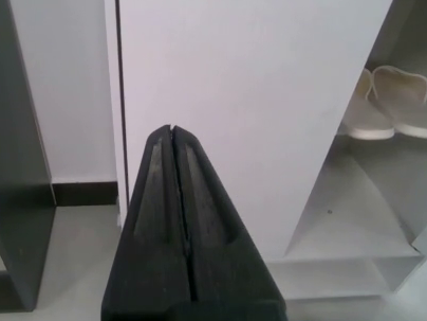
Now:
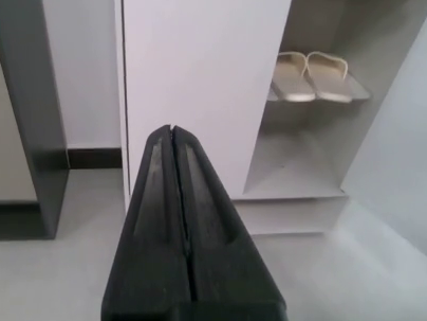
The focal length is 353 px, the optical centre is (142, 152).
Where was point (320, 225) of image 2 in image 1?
[379, 287]
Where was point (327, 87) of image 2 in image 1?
[406, 116]
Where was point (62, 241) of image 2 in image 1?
[45, 311]
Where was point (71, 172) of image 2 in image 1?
[58, 210]
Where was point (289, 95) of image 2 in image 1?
[355, 130]
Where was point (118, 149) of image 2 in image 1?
[115, 183]
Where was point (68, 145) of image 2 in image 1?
[53, 179]
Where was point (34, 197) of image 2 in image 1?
[2, 266]
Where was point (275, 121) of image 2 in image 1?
hidden
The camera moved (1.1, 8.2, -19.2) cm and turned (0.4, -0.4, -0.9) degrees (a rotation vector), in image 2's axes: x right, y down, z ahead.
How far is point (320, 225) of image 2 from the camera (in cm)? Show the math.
Match in image 1: (379, 287)
Lens distortion: small
Without the rotation = (379, 287) rotated by (-0.4, 0.4, 0.9) degrees = (381, 294)
Disparity in y = 294 - 225 = 69 px
Pixels from centre = 294 - 152 = 142 px
Depth = (focal length * move down - pixels from centre * move ahead) / disparity = (353 * 8.2 - 142 * (-19.2)) / 69 = (2894.6 - (-2726.4)) / 69 = 5621 / 69 = 81.5 cm
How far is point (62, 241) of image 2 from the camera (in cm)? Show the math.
Match in image 1: (45, 311)
Lens distortion: small
Without the rotation = (45, 311) rotated by (-0.4, 0.4, 0.9) degrees = (45, 312)
Disparity in y = 312 - 241 = 71 px
Pixels from centre = 312 - 152 = 160 px
Depth = (focal length * move down - pixels from centre * move ahead) / disparity = (353 * 8.2 - 160 * (-19.2)) / 71 = (2894.6 - (-3072)) / 71 = 5966.6 / 71 = 84.0 cm
